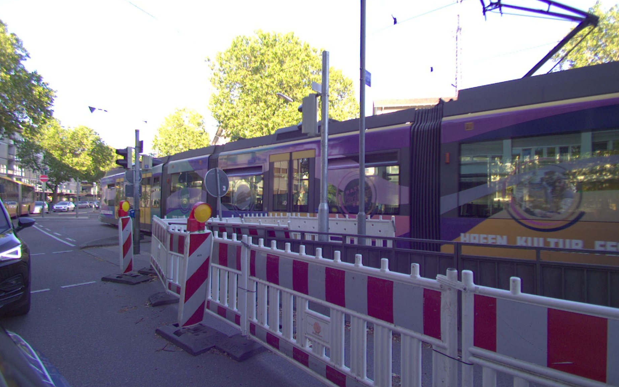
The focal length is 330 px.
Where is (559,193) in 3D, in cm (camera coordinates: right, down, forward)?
(361, 0, 489)

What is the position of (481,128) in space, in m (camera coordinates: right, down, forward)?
(2.82, -1.04, 5.51)

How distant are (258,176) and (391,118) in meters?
3.83

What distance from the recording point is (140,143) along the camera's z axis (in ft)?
29.6

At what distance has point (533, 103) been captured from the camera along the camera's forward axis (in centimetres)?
514

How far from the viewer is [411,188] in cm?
622

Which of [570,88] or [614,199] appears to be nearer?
[614,199]

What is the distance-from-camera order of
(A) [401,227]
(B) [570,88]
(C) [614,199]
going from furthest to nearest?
(A) [401,227] > (B) [570,88] > (C) [614,199]

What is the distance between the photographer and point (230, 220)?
8088 millimetres

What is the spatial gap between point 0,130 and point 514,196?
5352 cm

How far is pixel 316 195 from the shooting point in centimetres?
755

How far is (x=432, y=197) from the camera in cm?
594

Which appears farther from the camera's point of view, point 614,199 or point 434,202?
point 434,202

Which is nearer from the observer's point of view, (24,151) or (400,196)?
(400,196)

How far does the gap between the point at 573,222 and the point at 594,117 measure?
143 cm

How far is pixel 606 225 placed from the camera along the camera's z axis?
14.9 feet

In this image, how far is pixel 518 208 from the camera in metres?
5.17

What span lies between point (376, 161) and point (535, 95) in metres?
3.14

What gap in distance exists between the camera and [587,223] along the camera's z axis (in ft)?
15.3

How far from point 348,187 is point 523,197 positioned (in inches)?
122

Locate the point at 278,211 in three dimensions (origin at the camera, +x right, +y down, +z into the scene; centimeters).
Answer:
(-78, 45, 830)

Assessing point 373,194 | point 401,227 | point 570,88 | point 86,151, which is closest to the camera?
point 570,88

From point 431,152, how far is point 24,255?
6.22 metres
